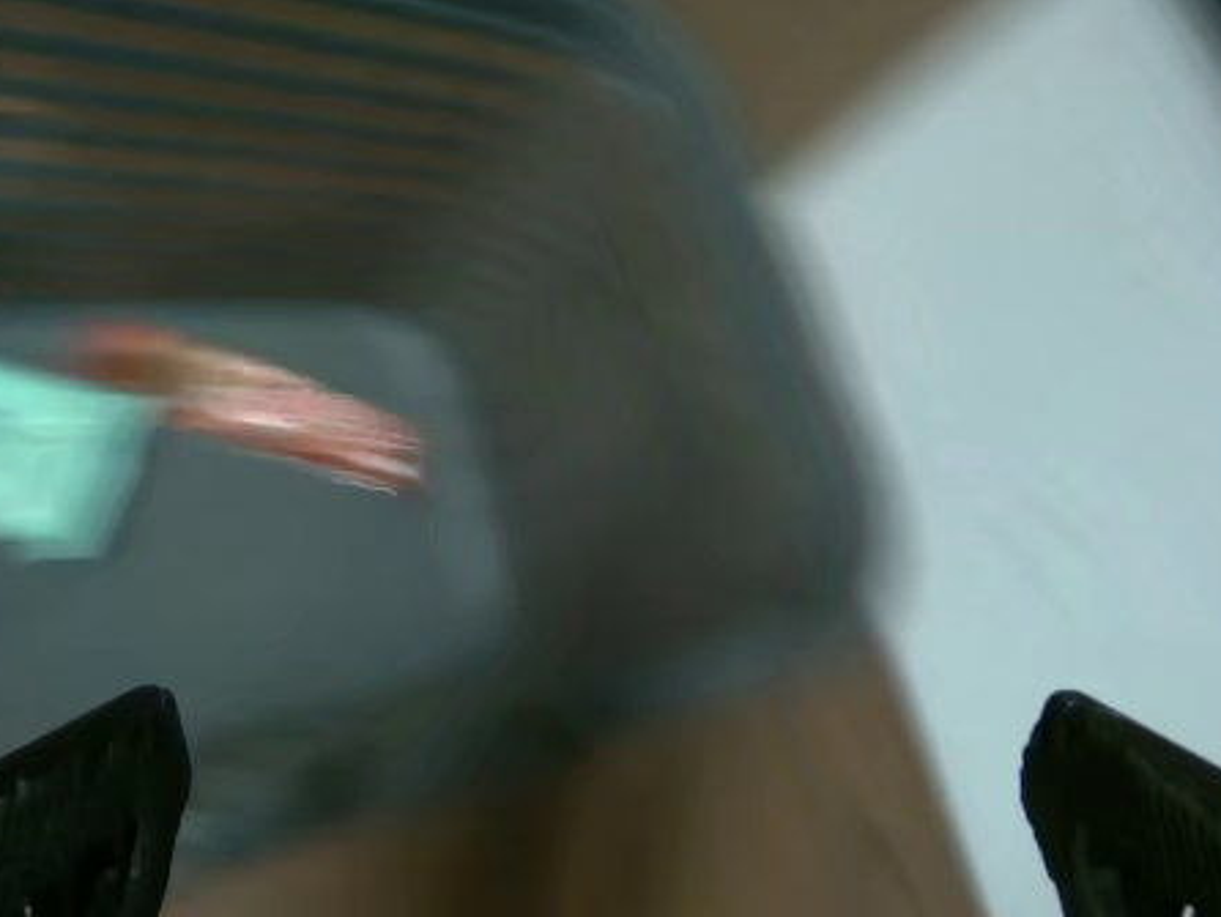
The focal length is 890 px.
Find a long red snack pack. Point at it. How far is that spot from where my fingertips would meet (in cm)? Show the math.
Where the fingertips would meet: at (592, 740), depth ≈ 9.5 cm
Long red snack pack: at (245, 401), depth ≈ 46.7 cm
Forward = object depth - fingertip depth = 46.7 - 9.5 = 37.2 cm
Right of the fingertips ≈ -18.6 cm
Down from the fingertips ≈ -4.7 cm
Distance = sqrt(forward^2 + right^2 + down^2) = sqrt(37.2^2 + (-18.6)^2 + (-4.7)^2) = 41.9 cm
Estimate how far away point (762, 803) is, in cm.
58.9
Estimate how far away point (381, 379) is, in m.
0.523
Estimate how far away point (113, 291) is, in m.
0.448
